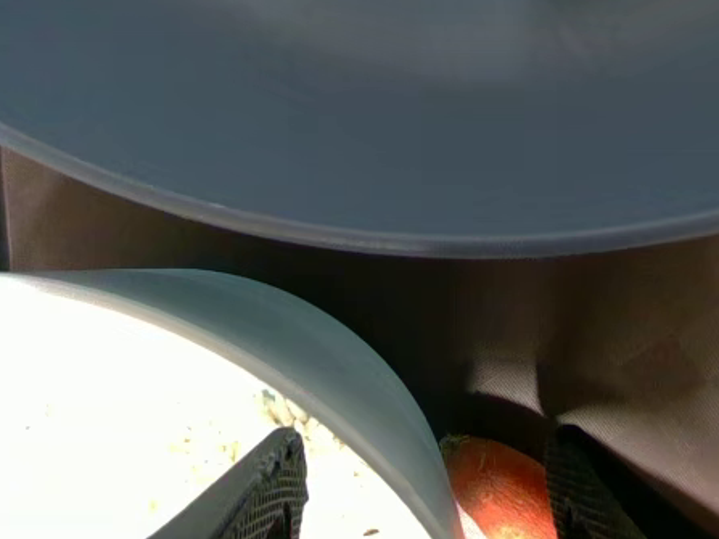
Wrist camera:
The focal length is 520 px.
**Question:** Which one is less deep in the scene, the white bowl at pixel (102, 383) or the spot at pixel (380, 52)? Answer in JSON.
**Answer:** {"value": "spot at pixel (380, 52)"}

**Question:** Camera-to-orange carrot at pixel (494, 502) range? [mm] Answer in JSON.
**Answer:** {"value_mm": 101}

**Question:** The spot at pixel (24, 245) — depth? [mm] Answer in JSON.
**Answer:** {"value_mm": 117}

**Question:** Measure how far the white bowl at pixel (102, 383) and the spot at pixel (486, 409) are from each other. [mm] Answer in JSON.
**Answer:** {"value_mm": 75}

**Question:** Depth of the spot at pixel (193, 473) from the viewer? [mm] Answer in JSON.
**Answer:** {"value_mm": 110}

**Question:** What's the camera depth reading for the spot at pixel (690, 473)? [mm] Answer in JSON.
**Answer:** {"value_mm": 97}

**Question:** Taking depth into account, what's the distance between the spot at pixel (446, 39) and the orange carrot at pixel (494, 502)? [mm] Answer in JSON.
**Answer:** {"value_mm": 87}

